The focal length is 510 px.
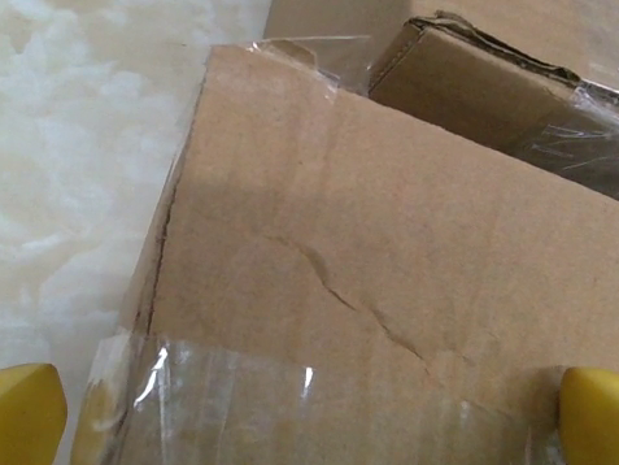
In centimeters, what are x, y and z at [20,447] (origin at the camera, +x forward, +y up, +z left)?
(8.3, -3.5, 4.7)

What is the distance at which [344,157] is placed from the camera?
0.091 metres

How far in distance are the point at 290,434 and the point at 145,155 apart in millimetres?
177

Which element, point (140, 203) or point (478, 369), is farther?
point (140, 203)

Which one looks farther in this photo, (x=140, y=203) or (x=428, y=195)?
(x=140, y=203)

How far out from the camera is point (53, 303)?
19.7 cm

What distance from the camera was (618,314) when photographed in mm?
102

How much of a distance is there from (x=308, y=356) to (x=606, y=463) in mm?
49

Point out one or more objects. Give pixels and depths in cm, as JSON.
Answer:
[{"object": "box", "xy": [415, 279], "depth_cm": 9.0}]

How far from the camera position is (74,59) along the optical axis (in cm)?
22.7

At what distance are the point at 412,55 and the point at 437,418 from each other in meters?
0.066

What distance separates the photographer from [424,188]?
9.6cm

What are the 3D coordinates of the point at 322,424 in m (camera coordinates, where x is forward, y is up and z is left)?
(0.081, -0.030, -0.002)

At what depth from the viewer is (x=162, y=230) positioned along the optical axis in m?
0.080

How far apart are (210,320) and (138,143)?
0.559ft

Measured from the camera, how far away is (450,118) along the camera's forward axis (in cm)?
11.2

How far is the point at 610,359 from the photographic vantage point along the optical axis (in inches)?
3.92
